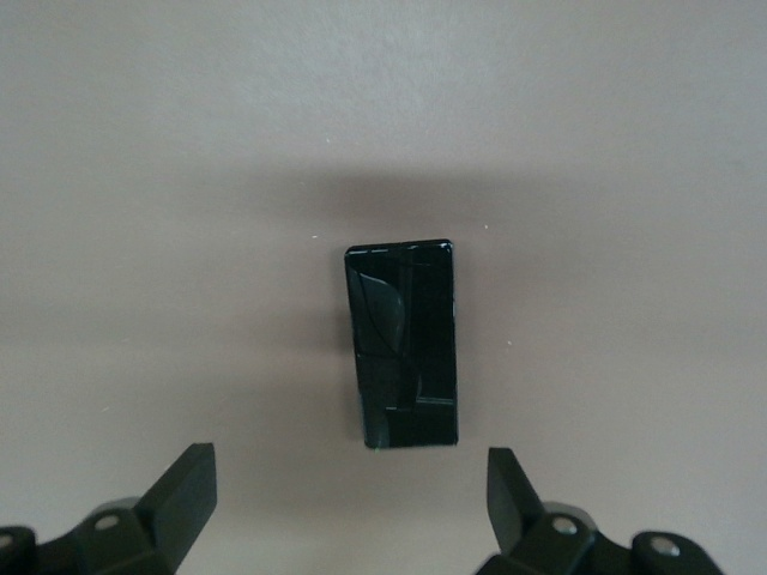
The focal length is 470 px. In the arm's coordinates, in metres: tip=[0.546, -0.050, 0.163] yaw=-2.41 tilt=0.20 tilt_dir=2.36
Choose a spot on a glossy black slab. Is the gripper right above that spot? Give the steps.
Glossy black slab: at (398, 282)
Spot straight below the gripper: (365, 305)
Error right in the picture ≈ 0.022 m
Error up in the picture ≈ 0.017 m
Picture right, in the arm's axes = (cos(yaw), sin(yaw)) = (cos(-2.41), sin(-2.41)) = (-0.744, -0.668)
Picture up, in the arm's axes = (-sin(yaw), cos(yaw)) = (0.668, -0.744)
Move = error right × picture right + error up × picture up = 0.022 × (-0.744, -0.668) + 0.017 × (0.668, -0.744) = (-0.005, -0.027) m
Target = tip + move = (0.546, -0.050) + (-0.005, -0.027) = (0.541, -0.077) m
Length of the move = √((-0.005)² + (-0.027)²) = 0.027 m
Lined up (within 0.02 m)? 0.027 ≥ 0.02, so no
